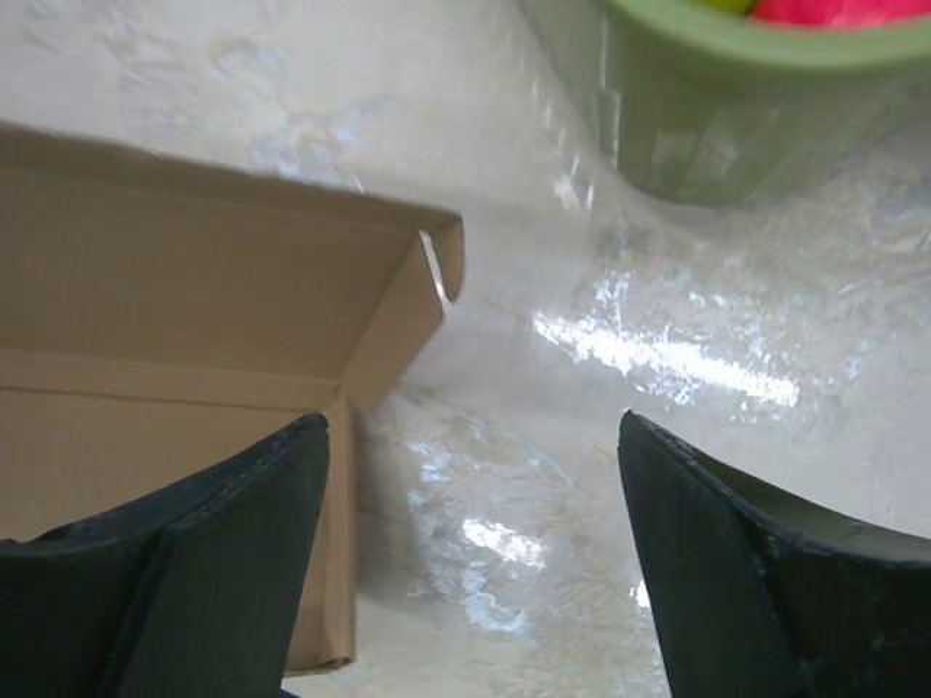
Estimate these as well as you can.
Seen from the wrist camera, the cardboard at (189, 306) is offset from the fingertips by 12 centimetres left.
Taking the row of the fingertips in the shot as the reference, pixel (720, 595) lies below it.
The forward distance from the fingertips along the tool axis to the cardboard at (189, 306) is 9 centimetres.
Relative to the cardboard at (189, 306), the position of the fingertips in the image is lower.
